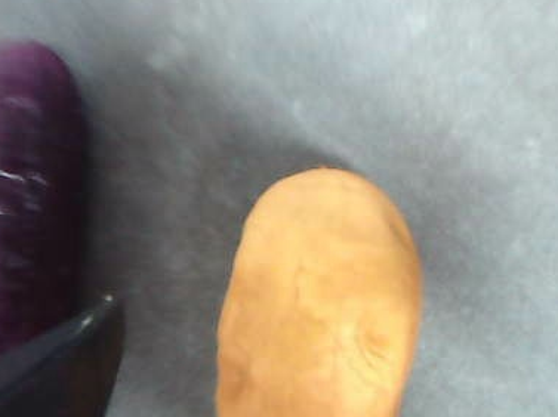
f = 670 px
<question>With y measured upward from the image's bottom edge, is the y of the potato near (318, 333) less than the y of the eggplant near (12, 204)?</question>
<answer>yes</answer>
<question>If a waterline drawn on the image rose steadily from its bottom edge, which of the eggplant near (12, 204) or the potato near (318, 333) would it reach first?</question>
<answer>the potato</answer>
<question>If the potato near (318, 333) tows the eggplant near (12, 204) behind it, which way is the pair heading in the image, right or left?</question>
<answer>right</answer>
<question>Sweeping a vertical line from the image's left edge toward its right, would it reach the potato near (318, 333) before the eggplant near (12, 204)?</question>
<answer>no</answer>
